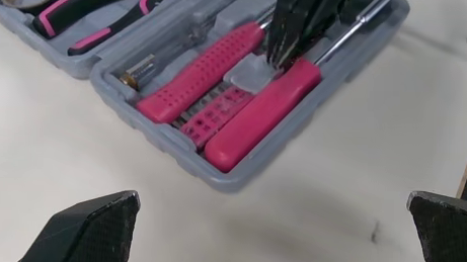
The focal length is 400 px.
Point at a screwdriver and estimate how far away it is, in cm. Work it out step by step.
Position in the image: (277, 99)
Edge pixels: (290, 68), (311, 90)
Size in pixels = √((311 − 290)² + (90 − 68)²) = 30 px
Real size ≈ 1.8 cm
Distance = focal length × real size ÷ size in pixels = 400 × 1.8 ÷ 30 = 24.0 cm
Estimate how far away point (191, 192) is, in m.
0.222
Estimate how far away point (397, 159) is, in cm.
23.8
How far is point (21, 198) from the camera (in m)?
0.216
